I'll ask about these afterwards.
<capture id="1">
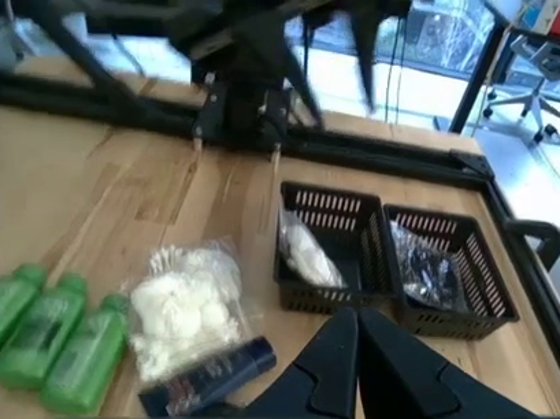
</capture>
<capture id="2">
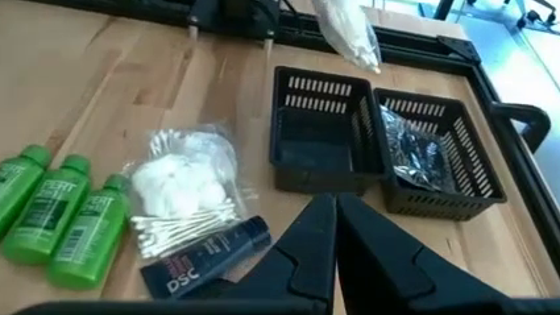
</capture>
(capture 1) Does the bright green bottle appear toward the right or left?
Left.
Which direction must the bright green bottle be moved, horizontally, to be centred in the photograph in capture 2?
Right.
